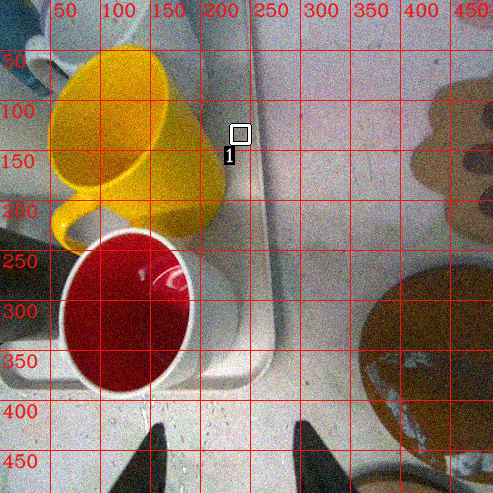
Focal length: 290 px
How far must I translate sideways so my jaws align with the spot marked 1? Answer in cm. right 1.3 cm
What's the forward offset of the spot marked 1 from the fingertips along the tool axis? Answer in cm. around 20.9 cm
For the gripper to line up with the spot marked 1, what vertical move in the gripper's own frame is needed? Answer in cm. up 7.2 cm
